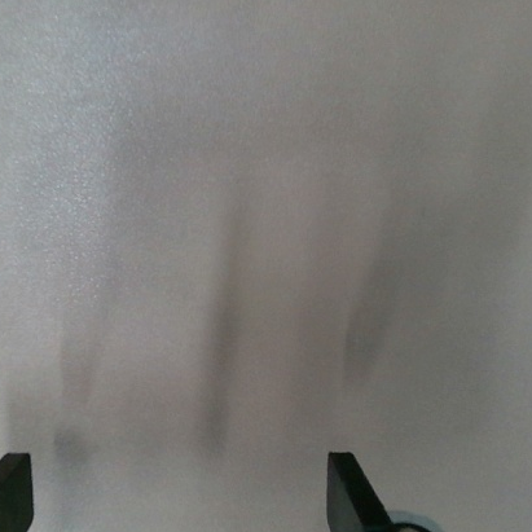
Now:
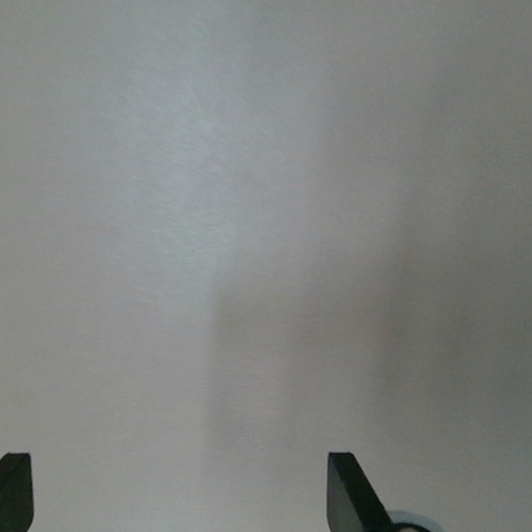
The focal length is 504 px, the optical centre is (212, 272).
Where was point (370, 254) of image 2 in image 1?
[193, 233]
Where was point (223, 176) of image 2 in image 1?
out of view
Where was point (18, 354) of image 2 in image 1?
out of view
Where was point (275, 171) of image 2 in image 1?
[31, 88]
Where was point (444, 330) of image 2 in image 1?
[306, 354]
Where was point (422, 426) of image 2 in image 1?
[274, 499]
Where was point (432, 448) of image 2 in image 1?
[289, 530]
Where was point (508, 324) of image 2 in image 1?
[396, 342]
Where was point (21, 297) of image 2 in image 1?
out of view
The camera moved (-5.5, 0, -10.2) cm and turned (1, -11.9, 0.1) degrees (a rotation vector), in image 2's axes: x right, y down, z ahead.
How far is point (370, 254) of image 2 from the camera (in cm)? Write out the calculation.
Match in image 1: (193, 233)
Lens distortion: small
Corrected for the turn = (193, 233) rotated by (-1, 11.9, -0.1) degrees = (298, 241)
Parallax in x = 298 - 370 = -72 px
Pixels from centre = 298 - 212 = 86 px
Depth = (focal length · move right - pixels from centre · move ahead) / parallax = (504 · (-5.5) - 86 · (-10.2)) / (-72) = (-2772 - (-877.2)) / (-72) = -1894.8 / (-72) = 26.3 cm
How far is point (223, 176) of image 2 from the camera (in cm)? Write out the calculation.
Match in image 1: out of view, so can't triangulate
Depth by eye ≈ 26.7 cm
